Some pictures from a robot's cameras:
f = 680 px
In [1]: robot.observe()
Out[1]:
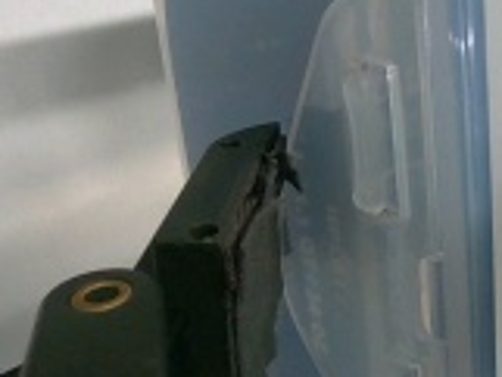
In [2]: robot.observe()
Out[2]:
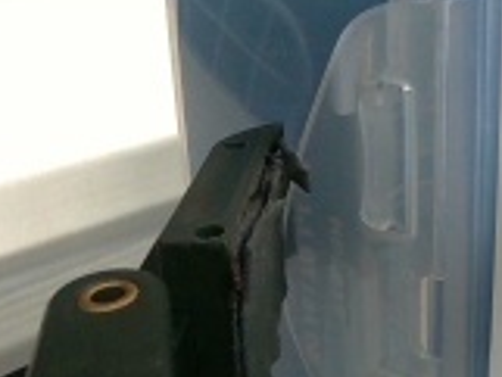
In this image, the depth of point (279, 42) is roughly 12.8 cm.
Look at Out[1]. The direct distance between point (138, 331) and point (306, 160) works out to 5.3 cm.
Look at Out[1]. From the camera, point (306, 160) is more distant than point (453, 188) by 2.3 cm.
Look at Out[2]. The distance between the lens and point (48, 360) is 6.6 cm.
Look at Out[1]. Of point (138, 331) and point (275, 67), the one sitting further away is point (275, 67).
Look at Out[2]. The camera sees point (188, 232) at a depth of 8.1 cm.
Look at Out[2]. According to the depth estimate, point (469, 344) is 9.9 cm from the camera.
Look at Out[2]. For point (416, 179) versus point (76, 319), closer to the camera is point (76, 319).
